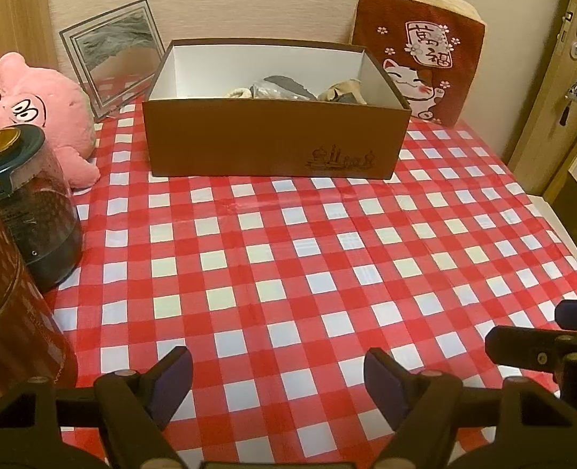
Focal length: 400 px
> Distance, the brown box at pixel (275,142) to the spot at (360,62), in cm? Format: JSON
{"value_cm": 29.1}
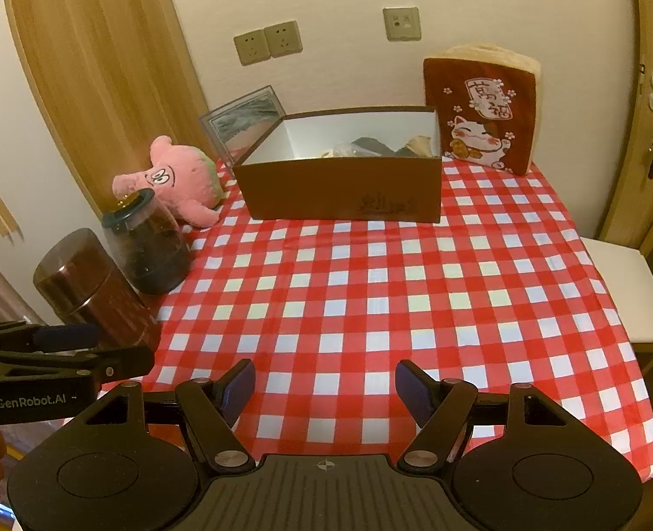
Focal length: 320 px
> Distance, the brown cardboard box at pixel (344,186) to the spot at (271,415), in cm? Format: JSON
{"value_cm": 34.1}
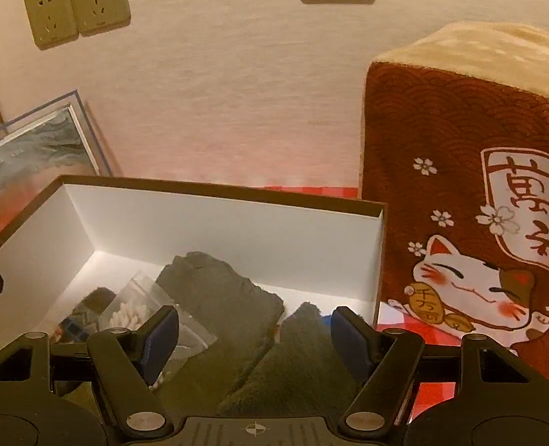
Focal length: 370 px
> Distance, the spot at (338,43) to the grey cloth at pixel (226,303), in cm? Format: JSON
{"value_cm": 30.5}
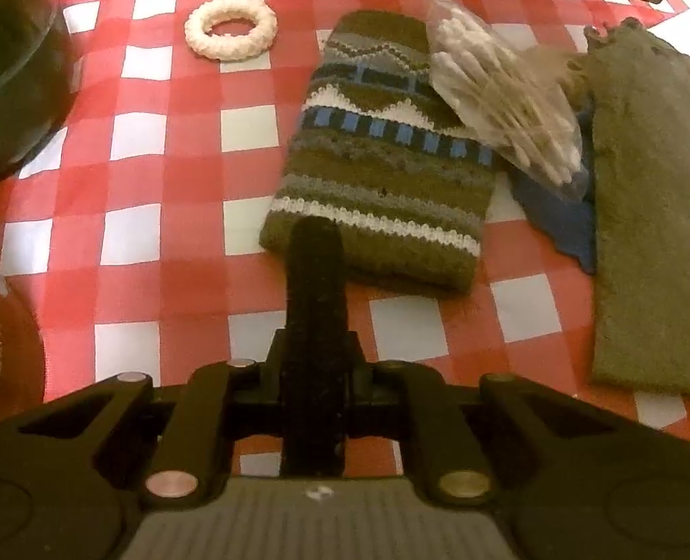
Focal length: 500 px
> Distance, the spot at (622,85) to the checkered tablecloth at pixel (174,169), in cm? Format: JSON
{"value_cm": 22.0}
